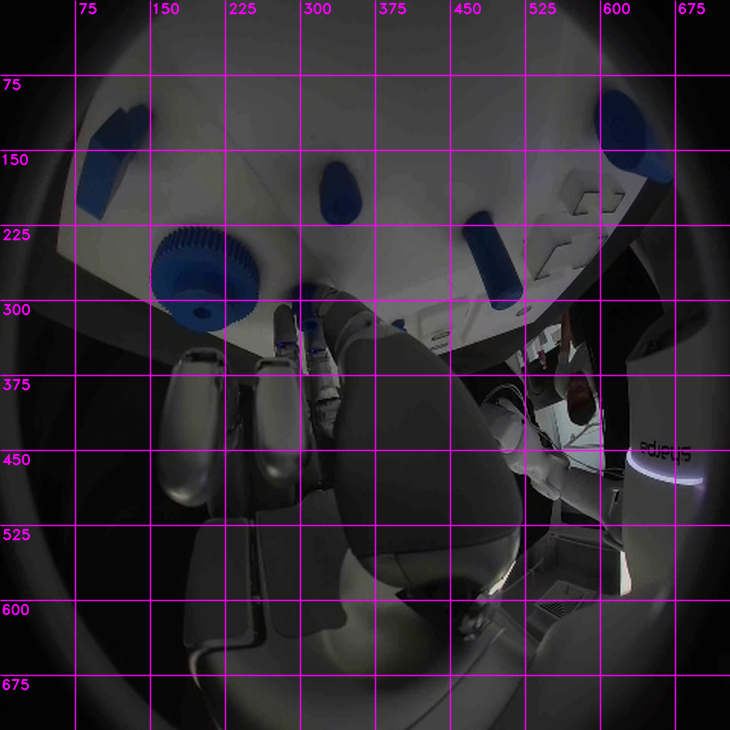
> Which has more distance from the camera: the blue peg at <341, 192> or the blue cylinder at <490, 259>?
blue cylinder
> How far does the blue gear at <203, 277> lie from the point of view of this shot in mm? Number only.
74
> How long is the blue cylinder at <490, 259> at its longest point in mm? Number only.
38
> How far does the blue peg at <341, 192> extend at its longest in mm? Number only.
18
